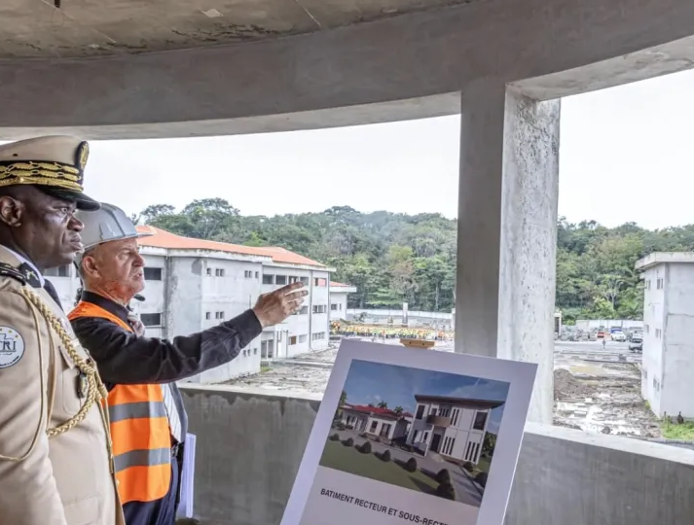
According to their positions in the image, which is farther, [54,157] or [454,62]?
[454,62]

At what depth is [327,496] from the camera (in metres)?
1.78

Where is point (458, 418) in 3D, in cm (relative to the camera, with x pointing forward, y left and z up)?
(167, -32, -44)

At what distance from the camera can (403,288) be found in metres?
2.83

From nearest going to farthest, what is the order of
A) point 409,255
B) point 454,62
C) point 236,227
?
point 454,62 < point 409,255 < point 236,227

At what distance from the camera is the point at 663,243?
2198 millimetres

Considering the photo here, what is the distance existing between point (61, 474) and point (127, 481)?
661 mm

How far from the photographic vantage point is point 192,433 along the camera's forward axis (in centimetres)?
310

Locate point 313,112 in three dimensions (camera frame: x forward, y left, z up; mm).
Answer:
(2737, 153, 697)

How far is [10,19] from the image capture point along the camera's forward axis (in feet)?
8.91

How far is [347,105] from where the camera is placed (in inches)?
104

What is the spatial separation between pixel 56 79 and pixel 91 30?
1.71 feet

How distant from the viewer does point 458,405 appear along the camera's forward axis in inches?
66.4

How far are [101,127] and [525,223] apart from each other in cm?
221

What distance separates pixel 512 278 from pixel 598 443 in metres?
0.67

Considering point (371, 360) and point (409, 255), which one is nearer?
point (371, 360)

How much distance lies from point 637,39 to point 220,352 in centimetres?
168

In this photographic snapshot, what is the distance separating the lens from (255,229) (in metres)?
3.29

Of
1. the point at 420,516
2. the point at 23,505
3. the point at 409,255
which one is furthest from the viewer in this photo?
the point at 409,255

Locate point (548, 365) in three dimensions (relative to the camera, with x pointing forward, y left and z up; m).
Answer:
(2.47, -0.85, -0.43)

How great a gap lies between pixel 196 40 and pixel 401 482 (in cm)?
227

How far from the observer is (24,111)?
3.19 m

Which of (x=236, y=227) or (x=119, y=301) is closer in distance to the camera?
(x=119, y=301)
